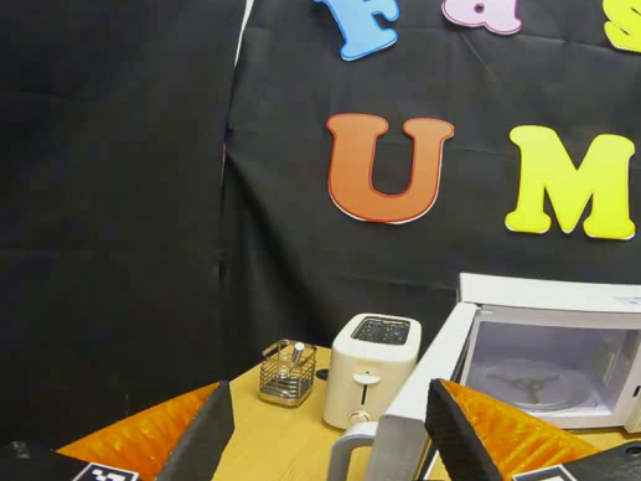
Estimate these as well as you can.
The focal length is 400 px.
The camera sees pixel <236, 381> at a depth of 70 centimetres.
The segment joining pixel <30, 345> and pixel <380, 57> has a length of 118 centimetres.
Given pixel <380, 57> and pixel <486, 280>, the farther one from the lens is pixel <380, 57>.
Going straight from pixel <236, 381> to pixel <486, 280> covers 51 centimetres.
Measured from the camera, the closer of pixel <30, 345> and pixel <378, 186> is pixel <30, 345>.
The camera is separated from pixel <371, 298> by 99 centimetres.
From pixel <388, 232> to pixel <371, 298> it is 19 centimetres.
The estimated depth of pixel <388, 232> from the camera is 98 centimetres.
